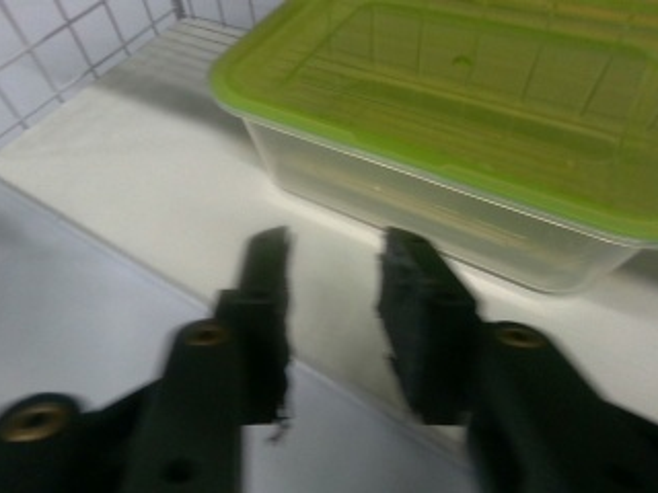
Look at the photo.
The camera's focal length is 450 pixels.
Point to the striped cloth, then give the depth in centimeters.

no striped cloth in this image

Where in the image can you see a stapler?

stapler not visible

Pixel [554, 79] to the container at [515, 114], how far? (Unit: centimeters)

2.2 centimeters

